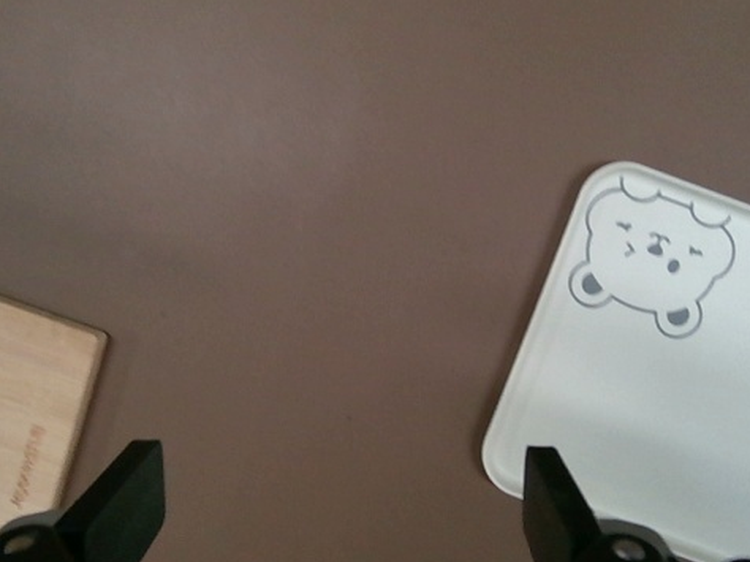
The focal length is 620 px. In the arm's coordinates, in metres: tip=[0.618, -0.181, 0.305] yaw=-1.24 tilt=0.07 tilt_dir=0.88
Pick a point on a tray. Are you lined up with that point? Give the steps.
Tray: pixel (700, 368)
Spot straight below the gripper: (386, 317)
Gap right in the image ~ 0.239 m
Gap up in the image ~ -0.041 m
Image right, in the arm's axes = (cos(yaw), sin(yaw)) = (cos(-1.24), sin(-1.24)) = (0.325, -0.946)
Image up, in the arm's axes = (-sin(yaw), cos(yaw)) = (0.946, 0.325)
Move = gap right * image right + gap up * image up = 0.239 * (0.325, -0.946) + (-0.041) * (0.946, 0.325) = (0.039, -0.239) m
New position = tip + move = (0.618, -0.181) + (0.039, -0.239) = (0.657, -0.420) m
Distance to move = sqrt(0.039**2 + (-0.239)**2) = 0.242 m
Lined up (within 0.02 m)? 0.242 >= 0.02, so no
